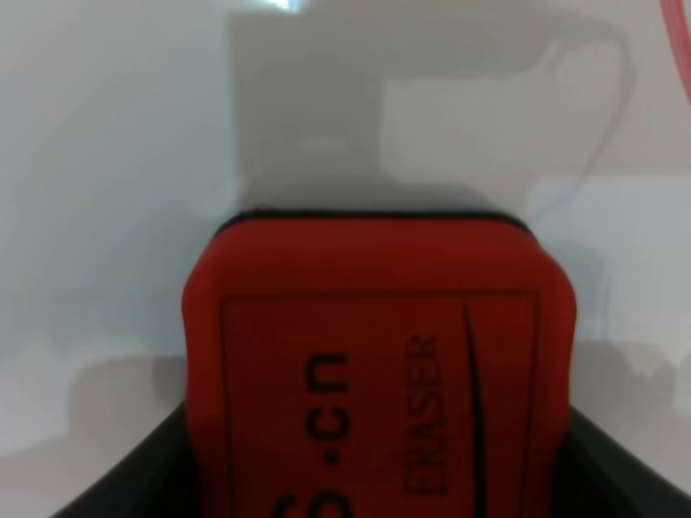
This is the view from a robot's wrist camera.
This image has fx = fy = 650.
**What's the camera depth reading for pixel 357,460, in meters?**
0.095 m

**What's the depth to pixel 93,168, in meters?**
0.097 m

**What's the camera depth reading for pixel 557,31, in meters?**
0.096 m

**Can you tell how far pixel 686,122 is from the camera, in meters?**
0.102 m

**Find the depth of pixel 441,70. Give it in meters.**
0.097 m

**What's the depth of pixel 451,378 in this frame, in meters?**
0.093 m

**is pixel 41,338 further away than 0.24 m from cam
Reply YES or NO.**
NO

